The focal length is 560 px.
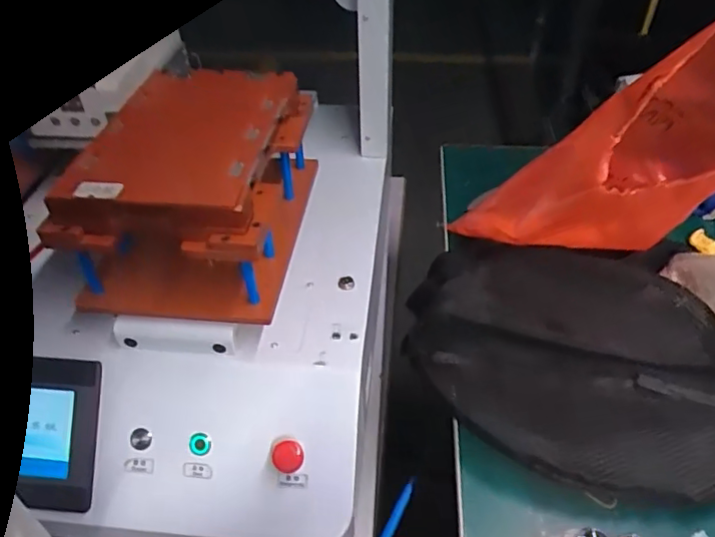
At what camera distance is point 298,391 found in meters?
0.533

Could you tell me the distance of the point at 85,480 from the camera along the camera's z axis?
54.7 centimetres

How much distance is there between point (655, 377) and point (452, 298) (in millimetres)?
178

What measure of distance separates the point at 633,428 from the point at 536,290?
14.1 centimetres

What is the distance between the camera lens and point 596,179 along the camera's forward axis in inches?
15.73

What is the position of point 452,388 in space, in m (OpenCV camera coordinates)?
(0.081, 0.102, 0.480)

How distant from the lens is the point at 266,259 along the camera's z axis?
564 millimetres

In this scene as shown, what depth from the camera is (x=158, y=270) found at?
1.761ft

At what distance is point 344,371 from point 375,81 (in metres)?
0.492

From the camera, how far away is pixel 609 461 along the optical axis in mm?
412

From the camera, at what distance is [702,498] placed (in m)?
0.399

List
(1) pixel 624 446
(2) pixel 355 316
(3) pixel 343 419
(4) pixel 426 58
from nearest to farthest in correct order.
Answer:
(1) pixel 624 446 → (3) pixel 343 419 → (2) pixel 355 316 → (4) pixel 426 58

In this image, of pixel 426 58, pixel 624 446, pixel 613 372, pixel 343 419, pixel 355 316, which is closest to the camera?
pixel 624 446

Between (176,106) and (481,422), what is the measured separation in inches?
17.84

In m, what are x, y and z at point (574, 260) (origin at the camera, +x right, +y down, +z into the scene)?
(0.205, -0.007, 0.531)

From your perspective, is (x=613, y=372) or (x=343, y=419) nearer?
(x=613, y=372)

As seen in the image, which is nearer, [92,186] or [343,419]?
[92,186]

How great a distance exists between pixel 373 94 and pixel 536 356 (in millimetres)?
543

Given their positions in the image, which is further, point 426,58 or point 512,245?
point 426,58

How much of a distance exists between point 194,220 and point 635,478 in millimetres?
385

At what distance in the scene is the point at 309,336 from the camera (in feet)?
1.888

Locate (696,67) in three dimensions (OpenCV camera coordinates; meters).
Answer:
(0.286, -0.169, 0.473)

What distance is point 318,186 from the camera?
861mm
